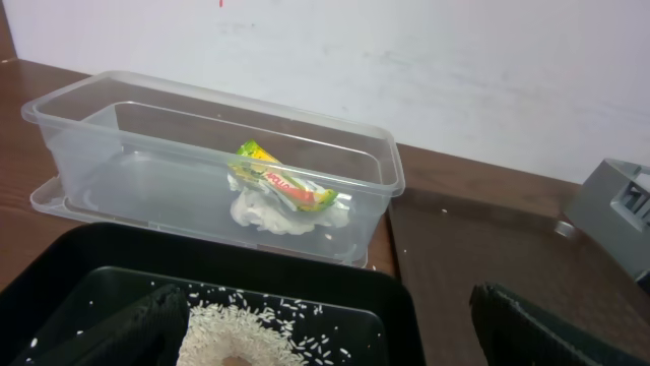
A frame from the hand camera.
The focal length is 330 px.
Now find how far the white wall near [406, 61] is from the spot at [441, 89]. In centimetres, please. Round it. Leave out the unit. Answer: 8
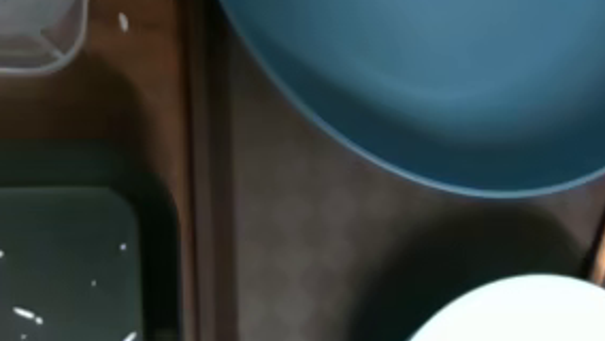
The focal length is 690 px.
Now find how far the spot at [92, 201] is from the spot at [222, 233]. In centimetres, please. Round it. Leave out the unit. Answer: 4
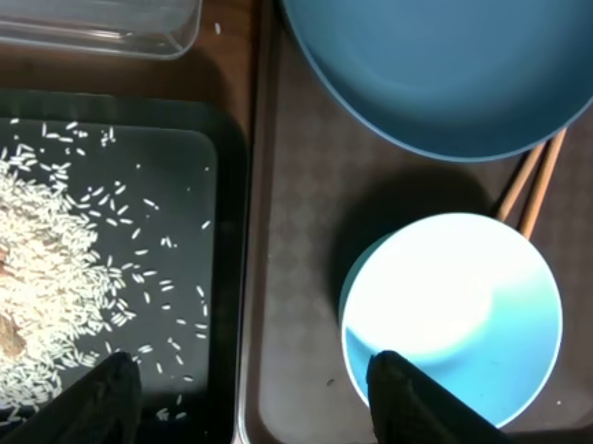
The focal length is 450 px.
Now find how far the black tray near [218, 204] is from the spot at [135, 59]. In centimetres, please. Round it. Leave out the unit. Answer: 9
